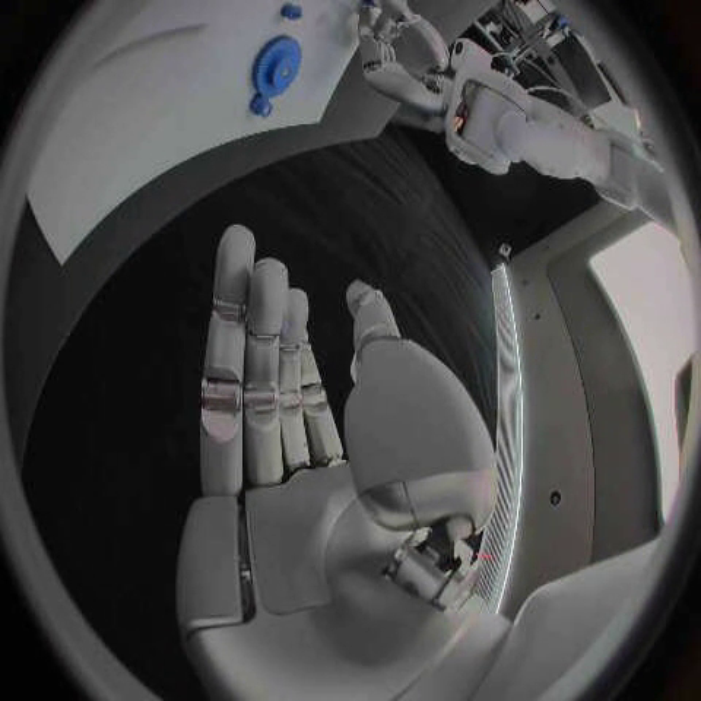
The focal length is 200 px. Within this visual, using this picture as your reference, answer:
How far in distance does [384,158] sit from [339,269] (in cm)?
119.6

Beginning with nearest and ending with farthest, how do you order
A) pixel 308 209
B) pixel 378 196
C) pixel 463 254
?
1. pixel 308 209
2. pixel 378 196
3. pixel 463 254

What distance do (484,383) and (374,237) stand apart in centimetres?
128.1

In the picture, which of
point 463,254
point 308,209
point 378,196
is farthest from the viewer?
point 463,254

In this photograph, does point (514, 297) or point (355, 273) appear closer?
point (355, 273)

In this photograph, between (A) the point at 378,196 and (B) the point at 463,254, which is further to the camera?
(B) the point at 463,254

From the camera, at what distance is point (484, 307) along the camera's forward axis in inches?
71.92

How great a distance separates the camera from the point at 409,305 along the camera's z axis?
3.284 ft

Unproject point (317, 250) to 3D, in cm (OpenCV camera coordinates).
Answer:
(-11.2, -32.4, 75.8)

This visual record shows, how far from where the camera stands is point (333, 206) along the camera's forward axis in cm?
87.0

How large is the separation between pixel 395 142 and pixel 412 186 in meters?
0.590

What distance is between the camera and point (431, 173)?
1984mm

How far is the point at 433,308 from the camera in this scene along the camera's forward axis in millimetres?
1133

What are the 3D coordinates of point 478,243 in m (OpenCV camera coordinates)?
(2.006, -1.280, 2.389)

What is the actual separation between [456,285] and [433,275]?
380mm

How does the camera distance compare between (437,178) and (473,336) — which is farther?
(437,178)

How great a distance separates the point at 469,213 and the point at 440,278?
5.822ft

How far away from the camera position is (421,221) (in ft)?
4.495

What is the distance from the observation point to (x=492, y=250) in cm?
230.8

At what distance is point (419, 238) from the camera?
127.1cm

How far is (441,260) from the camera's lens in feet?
4.595

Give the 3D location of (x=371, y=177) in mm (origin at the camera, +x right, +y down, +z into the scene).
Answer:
(181, -938, 1135)

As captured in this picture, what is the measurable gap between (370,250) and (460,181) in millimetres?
2239
